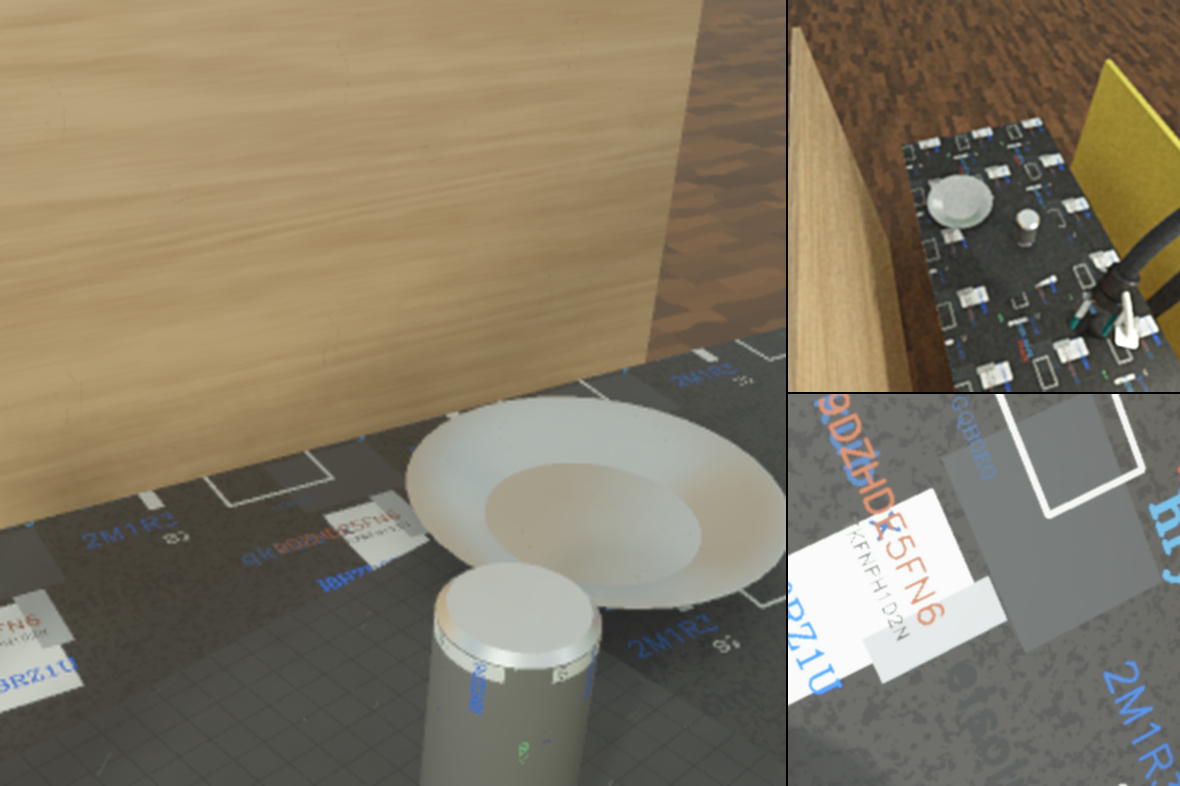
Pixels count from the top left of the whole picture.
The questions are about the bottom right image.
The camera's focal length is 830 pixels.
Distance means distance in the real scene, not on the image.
How far apart, point to point, are the spot at (1003,677) and the spot at (808,546)?
=> 80 mm
Which sits in front relative to the camera, the spot at (1175,741) or the spot at (808,546)?
=> the spot at (808,546)
is the spot at (998,688) closer than 180 mm to the camera
Write 1 for yes and 0 for no.
=> 0
Estimate the distance from the camera to the spot at (1003,677).
=> 284 mm
Range to the spot at (904,686)?
=> 273 mm
Tell me how far it is between the spot at (904,686) and the spot at (1175,741).
=> 106 mm
